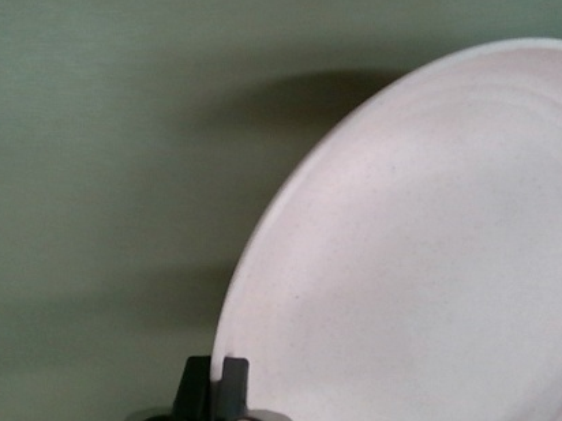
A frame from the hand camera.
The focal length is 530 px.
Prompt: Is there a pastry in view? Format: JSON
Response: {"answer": false}

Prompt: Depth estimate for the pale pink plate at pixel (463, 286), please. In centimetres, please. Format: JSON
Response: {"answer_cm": 19.2}

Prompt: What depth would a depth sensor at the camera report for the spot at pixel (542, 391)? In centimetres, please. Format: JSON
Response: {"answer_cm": 20.8}

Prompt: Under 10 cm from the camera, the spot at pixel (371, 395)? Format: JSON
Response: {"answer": false}

